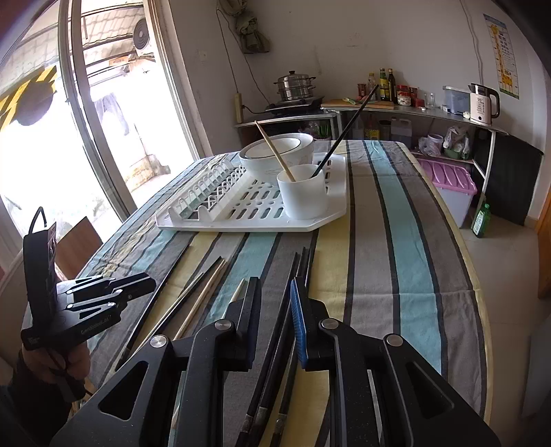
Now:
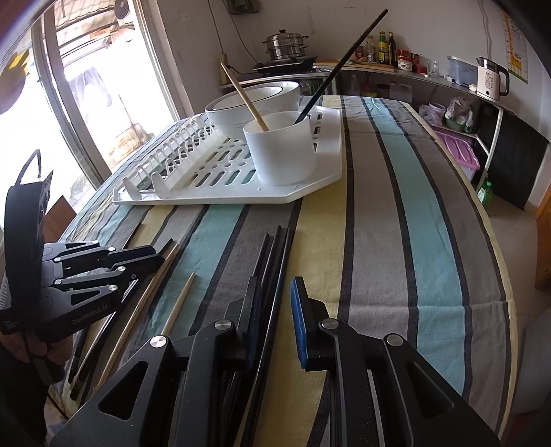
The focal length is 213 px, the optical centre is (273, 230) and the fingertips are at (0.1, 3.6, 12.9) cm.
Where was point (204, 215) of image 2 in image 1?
[246, 240]
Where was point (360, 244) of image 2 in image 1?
[359, 257]
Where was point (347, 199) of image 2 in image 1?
[350, 228]
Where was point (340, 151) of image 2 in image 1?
[345, 192]
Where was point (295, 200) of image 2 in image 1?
[314, 229]
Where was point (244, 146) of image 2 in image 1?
[271, 188]
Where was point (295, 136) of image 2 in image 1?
[313, 184]
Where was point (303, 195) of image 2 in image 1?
[320, 226]
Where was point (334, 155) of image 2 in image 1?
[341, 196]
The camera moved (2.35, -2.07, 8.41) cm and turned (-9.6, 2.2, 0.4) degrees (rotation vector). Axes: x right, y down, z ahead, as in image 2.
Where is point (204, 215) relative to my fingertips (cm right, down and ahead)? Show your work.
Same point in image 1: (246, 240)
Lens distortion: too large to triangulate
Depth ≈ 22.5 cm
Right of the camera ≈ -7.7 cm
Down from the camera ≈ -1.7 cm
Offset = (right, down, depth) - fingertips = (-7.7, -1.7, 22.5) - (0.1, 3.6, 12.9) = (-7.8, -5.3, 9.6) cm
Between the fingers? no
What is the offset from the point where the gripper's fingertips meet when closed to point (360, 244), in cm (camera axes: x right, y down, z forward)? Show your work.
Same point in image 1: (359, 257)
Lens distortion: too large to triangulate
Depth ≈ 16.4 cm
Right of the camera ≈ 7.1 cm
Down from the camera ≈ 1.2 cm
Offset = (right, down, depth) - fingertips = (7.1, 1.2, 16.4) - (0.1, 3.6, 12.9) = (7.0, -2.4, 3.5) cm
Between the fingers? no
